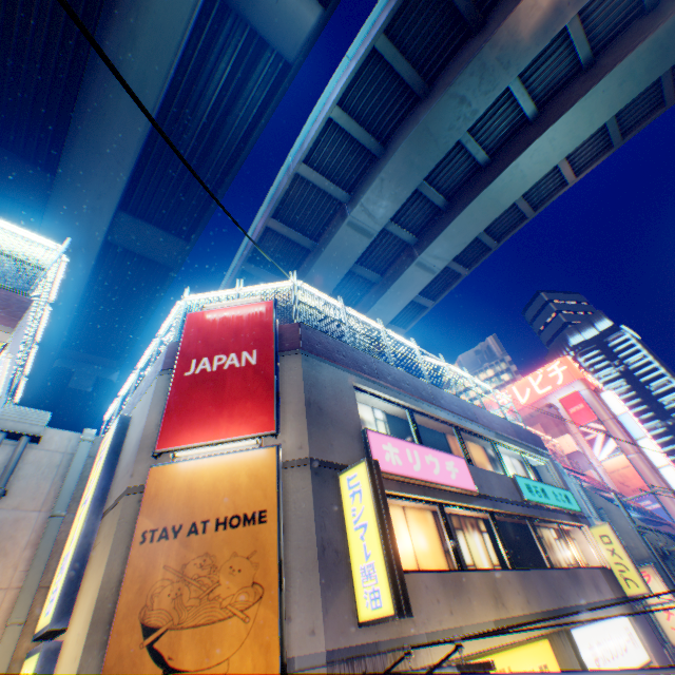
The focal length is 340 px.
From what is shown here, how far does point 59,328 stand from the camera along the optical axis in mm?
23000

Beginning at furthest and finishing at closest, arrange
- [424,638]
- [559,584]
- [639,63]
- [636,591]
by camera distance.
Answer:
[639,63] → [636,591] → [559,584] → [424,638]

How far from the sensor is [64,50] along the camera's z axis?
1431 cm

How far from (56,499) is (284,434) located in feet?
21.8

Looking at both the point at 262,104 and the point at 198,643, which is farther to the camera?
the point at 262,104

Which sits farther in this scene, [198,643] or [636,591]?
[636,591]

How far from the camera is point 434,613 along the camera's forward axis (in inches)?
266

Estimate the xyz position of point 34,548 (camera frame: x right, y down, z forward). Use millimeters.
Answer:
(-7223, 5037, 8039)

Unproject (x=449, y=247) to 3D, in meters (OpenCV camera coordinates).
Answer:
(6.98, -5.61, 20.98)

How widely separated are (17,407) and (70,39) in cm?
1538

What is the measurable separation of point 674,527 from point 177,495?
46.1 metres

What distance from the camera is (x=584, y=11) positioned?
14.7 metres

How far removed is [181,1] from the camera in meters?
12.6

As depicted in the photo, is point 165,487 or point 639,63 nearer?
point 165,487

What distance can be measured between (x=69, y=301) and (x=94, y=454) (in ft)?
53.4

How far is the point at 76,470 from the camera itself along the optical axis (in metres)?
9.35

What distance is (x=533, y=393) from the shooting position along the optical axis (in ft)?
167

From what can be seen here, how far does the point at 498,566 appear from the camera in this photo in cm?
1012

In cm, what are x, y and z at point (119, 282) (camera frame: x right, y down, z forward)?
(-1482, -377, 2297)

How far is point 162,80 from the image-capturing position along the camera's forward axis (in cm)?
1423

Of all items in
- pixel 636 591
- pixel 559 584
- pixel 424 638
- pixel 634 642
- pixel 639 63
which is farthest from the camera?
pixel 639 63

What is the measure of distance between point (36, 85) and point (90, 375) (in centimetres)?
1998

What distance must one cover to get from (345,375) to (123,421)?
20.4 ft
